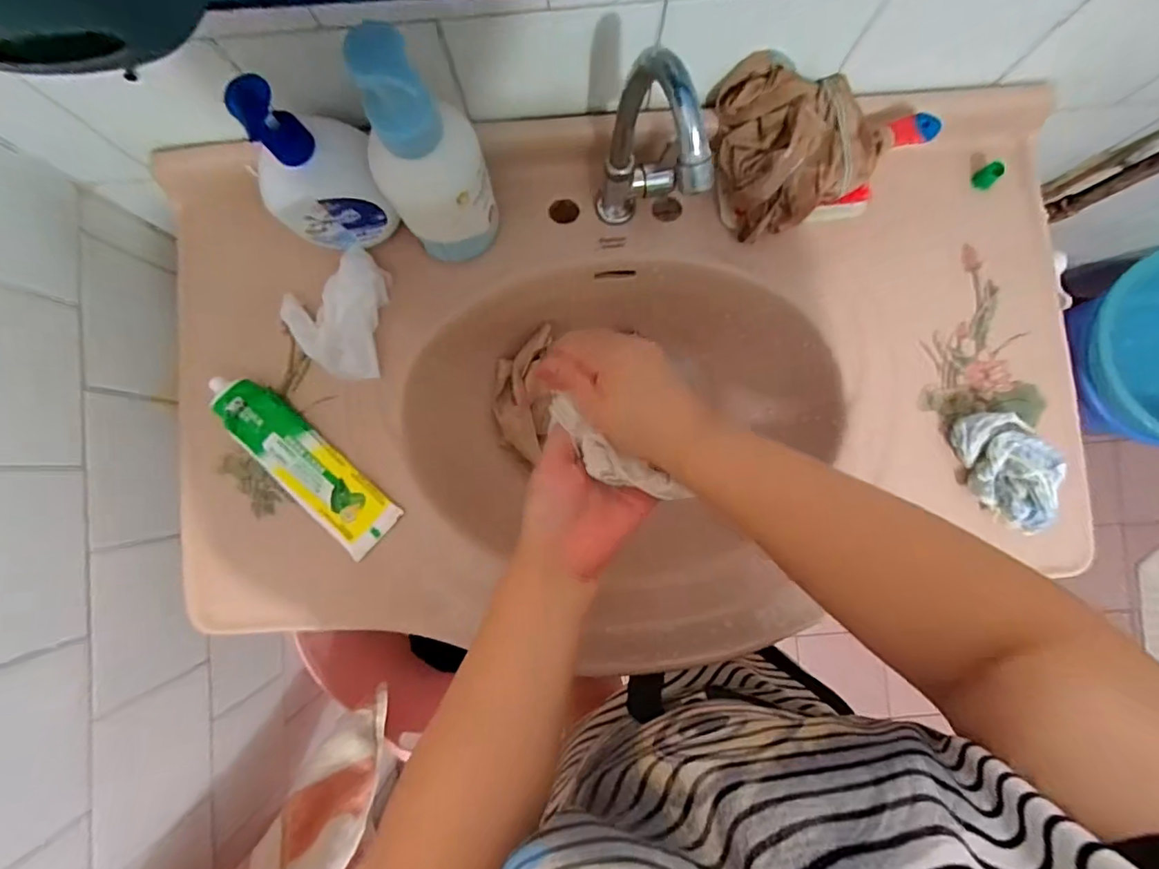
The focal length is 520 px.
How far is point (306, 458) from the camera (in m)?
0.454
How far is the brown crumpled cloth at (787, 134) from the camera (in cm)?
45.6
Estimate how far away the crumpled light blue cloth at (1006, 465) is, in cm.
44.6
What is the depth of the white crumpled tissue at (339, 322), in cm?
48.0
